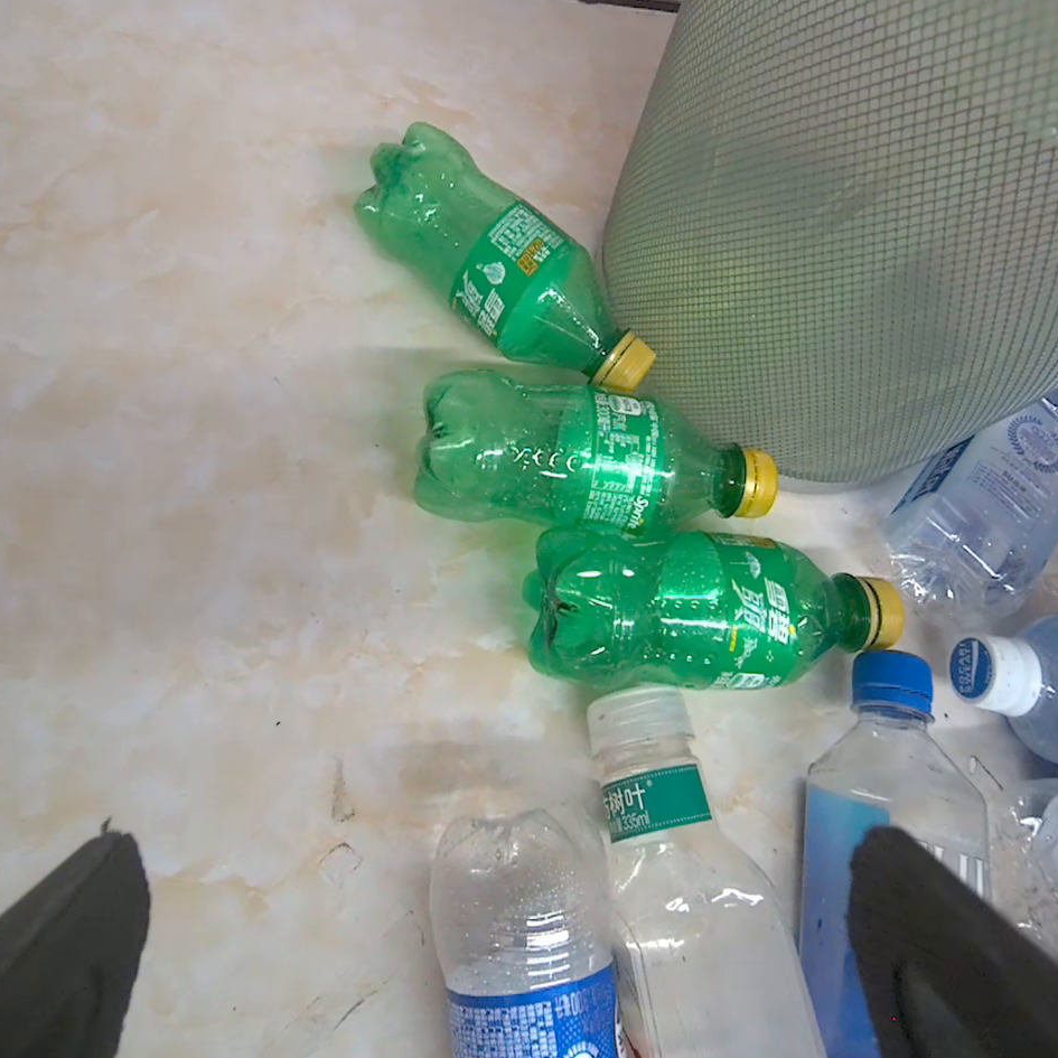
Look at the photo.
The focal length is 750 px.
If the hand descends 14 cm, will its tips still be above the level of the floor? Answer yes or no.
Yes.
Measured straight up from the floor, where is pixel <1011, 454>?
5.2 cm.
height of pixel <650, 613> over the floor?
5.4 cm.
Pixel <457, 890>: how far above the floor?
3.9 cm.
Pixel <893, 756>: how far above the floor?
4.2 cm.
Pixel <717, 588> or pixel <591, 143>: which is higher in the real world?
Pixel <717, 588>.
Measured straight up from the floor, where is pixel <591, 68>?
0.0 cm.
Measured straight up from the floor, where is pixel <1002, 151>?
20.1 cm.
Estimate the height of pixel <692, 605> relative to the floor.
5.7 cm.
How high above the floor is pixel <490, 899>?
4.8 cm.
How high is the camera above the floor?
32.3 cm.
